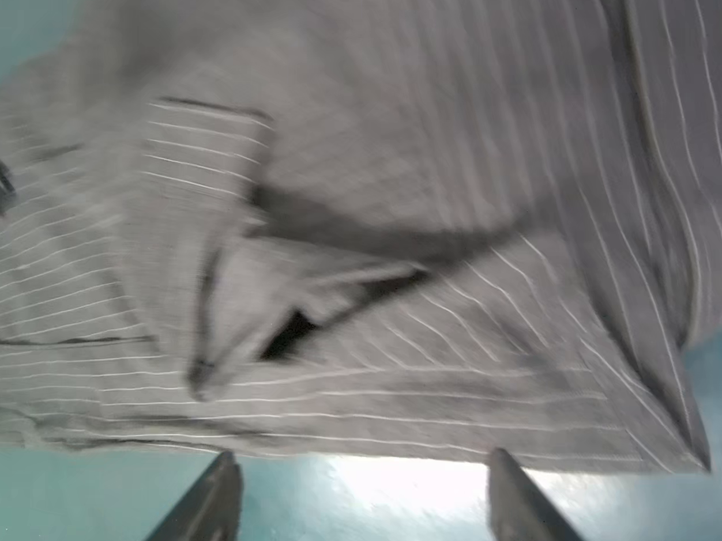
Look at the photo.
is pixel (670, 393) behind pixel (259, 71) depth-wise
Yes or no? Answer: No
Is pixel (349, 439) or pixel (544, 381) the nearer one? Reply in plain English. Answer: Pixel (544, 381) is closer.
How much distance separates the camera from pixel (376, 390) (m)? Reply in plain English. Answer: Estimated at 0.210 metres.
How far apart, point to point, are pixel (670, 393) and pixel (349, 439) (m)? Reply in plain English. Answer: Best guess: 0.153 metres.
So how far away from us is pixel (217, 318) in this picture (m)? Reply in plain English. Answer: Maybe 0.244 metres.
Find the distance between pixel (96, 239) and the camera. Give it in m. Reply in plain English. Answer: 0.321 metres from the camera.
